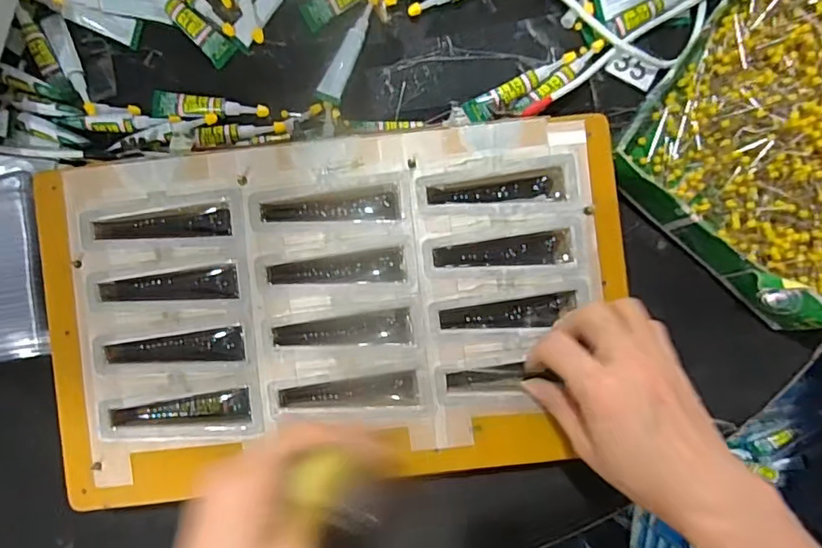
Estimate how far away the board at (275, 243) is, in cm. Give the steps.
Edge pixels: (49, 343), (627, 280)
Real span ≈ 38.6 cm
Span in the image = √((627 − 49)² + (343 − 280)²) = 581 px
Focal length ≈ 540 px
Distance = focal length × real span ÷ span in the image = 540 × 38.6 ÷ 581 = 35.9 cm
